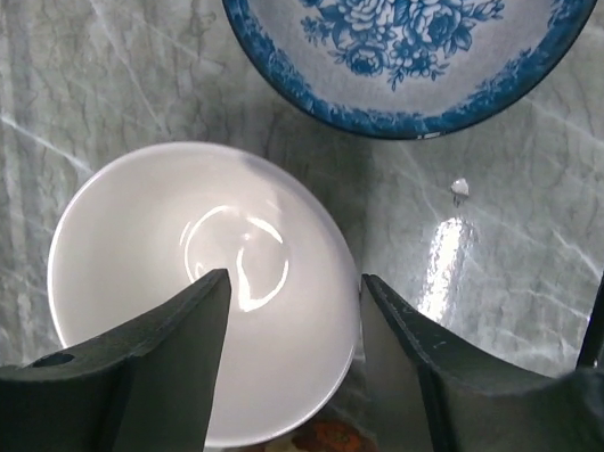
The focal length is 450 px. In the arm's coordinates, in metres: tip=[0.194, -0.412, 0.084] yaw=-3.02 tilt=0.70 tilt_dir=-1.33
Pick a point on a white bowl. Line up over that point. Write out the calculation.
White bowl: at (172, 212)
Where the gripper would land: (311, 247)
Gap right in the image ≈ -0.064 m
Gap up in the image ≈ 0.015 m
Image right, in the arm's axes = (cos(yaw), sin(yaw)) = (cos(-3.02), sin(-3.02)) = (-0.993, -0.121)
Image up, in the arm's axes = (-sin(yaw), cos(yaw)) = (0.121, -0.993)
Move = gap right × image right + gap up × image up = -0.064 × (-0.993, -0.121) + 0.015 × (0.121, -0.993) = (0.065, -0.007) m
New position = tip + move = (0.194, -0.412) + (0.065, -0.007) = (0.259, -0.419) m
Distance to move = √(0.065² + (-0.007)²) = 0.065 m
Lined up already (within 0.02 m)? 0.065 ≥ 0.02, so no
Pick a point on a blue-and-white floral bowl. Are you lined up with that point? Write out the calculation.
Blue-and-white floral bowl: at (390, 44)
Where the gripper would land: (311, 247)
Gap right in the image ≈ 0.032 m
Gap up in the image ≈ 0.086 m
Image right, in the arm's axes = (cos(yaw), sin(yaw)) = (cos(-3.02), sin(-3.02)) = (-0.993, -0.121)
Image up, in the arm's axes = (-sin(yaw), cos(yaw)) = (0.121, -0.993)
Move = gap right × image right + gap up × image up = 0.032 × (-0.993, -0.121) + 0.086 × (0.121, -0.993) = (-0.021, -0.089) m
New position = tip + move = (0.194, -0.412) + (-0.021, -0.089) = (0.173, -0.501) m
Distance to move = √((-0.021)² + (-0.089)²) = 0.091 m
Lined up (within 0.02 m)? 0.091 ≥ 0.02, so no
